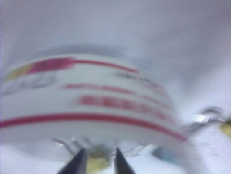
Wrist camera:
**From the wrist camera's point of view, how high or low is the yellow clip at (x=94, y=163) relative to the gripper's aim?
[1] down: 1.1 inches [2] up: 1.1 inches**
[1]

**Give the along-axis distance from the fingertip plane to the yellow clip at (x=94, y=163).
[1] 1.8 inches [2] 0.4 inches [3] 0.9 inches**
[2]

